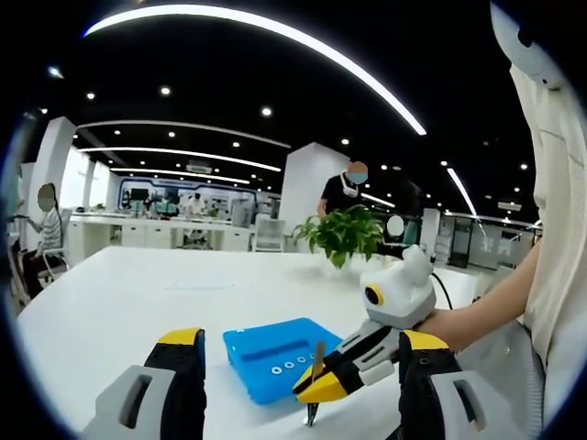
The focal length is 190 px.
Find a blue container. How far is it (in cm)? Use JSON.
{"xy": [270, 357], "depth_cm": 28.0}
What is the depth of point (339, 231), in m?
0.757
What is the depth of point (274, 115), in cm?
274.7
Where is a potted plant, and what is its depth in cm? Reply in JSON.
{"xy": [351, 231], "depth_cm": 76.1}
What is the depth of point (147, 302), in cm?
34.0
